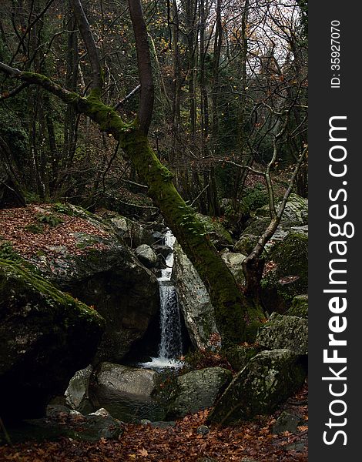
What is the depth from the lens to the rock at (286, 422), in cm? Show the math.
Opposite edges: (274, 423), (301, 423)
Real size across the line of sight ~ 31.0 cm
Size in the image = 301 - 274 = 27 px
Focal length ~ 430 px
Distance = focal length * real size / size in the image = 430 * 31.0 / 27 = 493.7 cm
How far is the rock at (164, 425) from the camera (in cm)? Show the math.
Opposite edges: (150, 425), (175, 425)
Real size across the line of sight ~ 36.8 cm
Size in the image = 175 - 150 = 25 px
Distance = focal length * real size / size in the image = 430 * 36.8 / 25 = 633.0 cm
